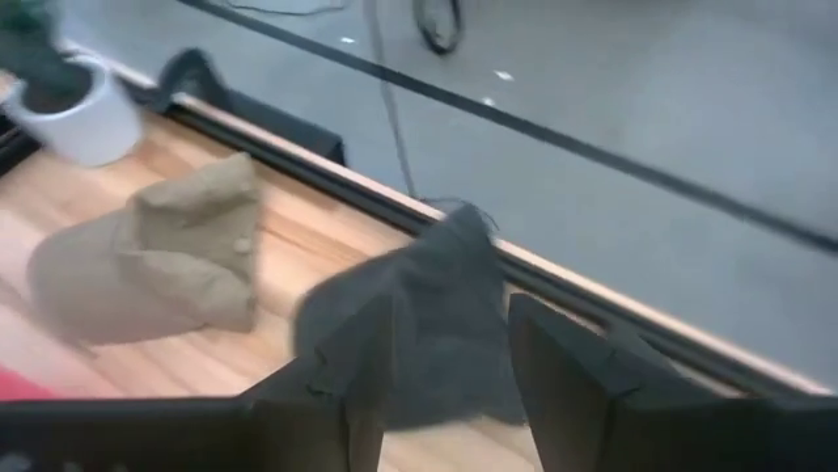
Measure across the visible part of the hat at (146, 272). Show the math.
Actual size ≈ 13.2 cm
Endpoints: (139, 192), (152, 337)
Size in pixels = sqrt((152 - 139)^2 + (337 - 192)^2) = 146 px
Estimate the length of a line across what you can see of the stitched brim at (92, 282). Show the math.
Actual size ≈ 12.3 cm
Endpoints: (58, 232), (132, 340)
Size in pixels = sqrt((132 - 58)^2 + (340 - 232)^2) = 131 px
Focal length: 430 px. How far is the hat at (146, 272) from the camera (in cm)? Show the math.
Distance from the camera = focal length * actual size / size in pixels = 430 * 13.2 / 146 = 38.9 cm
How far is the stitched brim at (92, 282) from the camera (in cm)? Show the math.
Distance from the camera = focal length * actual size / size in pixels = 430 * 12.3 / 131 = 40.4 cm
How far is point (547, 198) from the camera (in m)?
1.523
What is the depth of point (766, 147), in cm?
164.3
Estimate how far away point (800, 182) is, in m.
1.557
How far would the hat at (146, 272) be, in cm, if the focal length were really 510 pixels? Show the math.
Distance from the camera = focal length * actual size / size in pixels = 510 * 13.2 / 146 = 46.1 cm
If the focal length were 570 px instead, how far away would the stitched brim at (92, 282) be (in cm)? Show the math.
Distance from the camera = focal length * actual size / size in pixels = 570 * 12.3 / 131 = 53.5 cm
